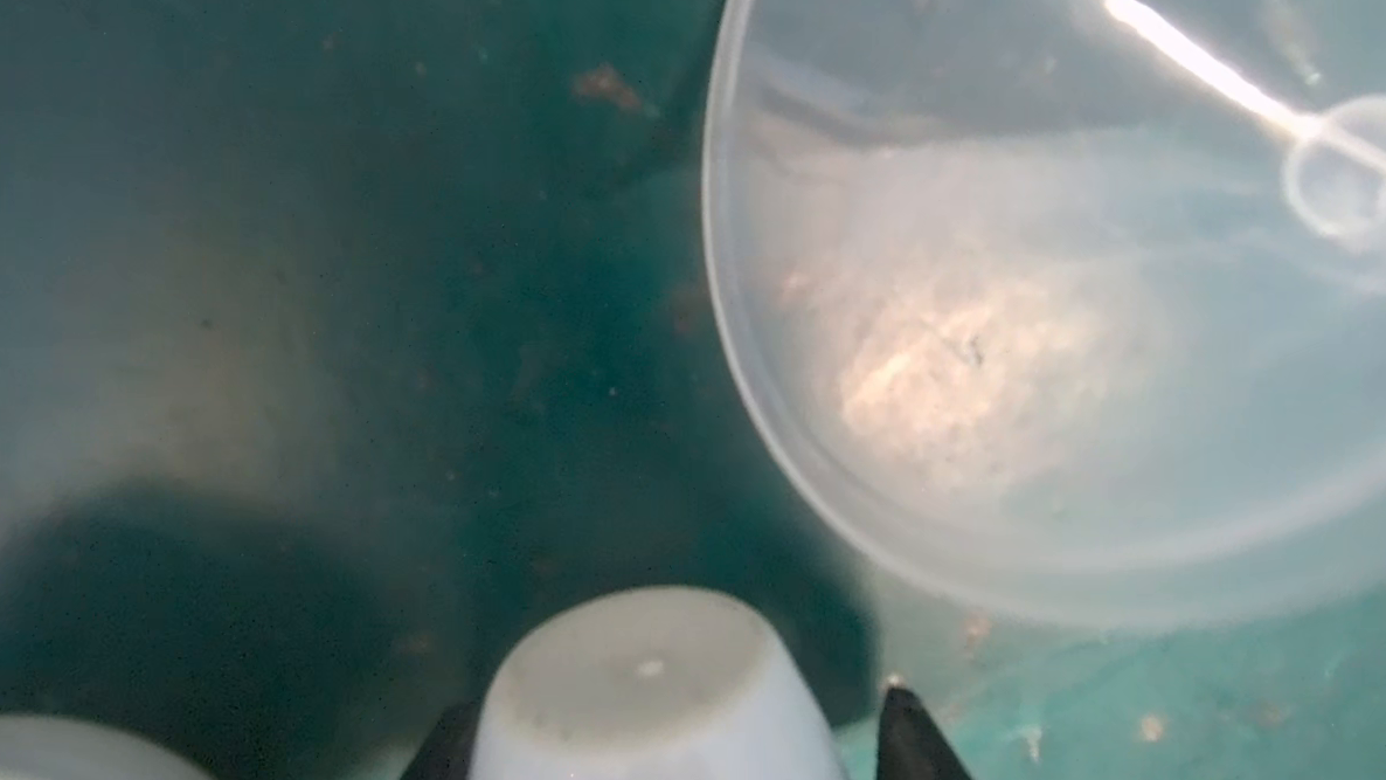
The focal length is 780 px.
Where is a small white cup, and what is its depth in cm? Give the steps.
Pixel: (598, 767)
Edges: (473, 749), (834, 749)
Apparent size = 834 - 473 = 361 px
True size ≈ 3.6 cm
Distance = focal length · true size / apparent size = 780 · 3.6 / 361 = 7.8 cm
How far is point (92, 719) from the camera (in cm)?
9.4
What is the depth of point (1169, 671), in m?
0.100
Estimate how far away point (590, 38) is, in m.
0.072
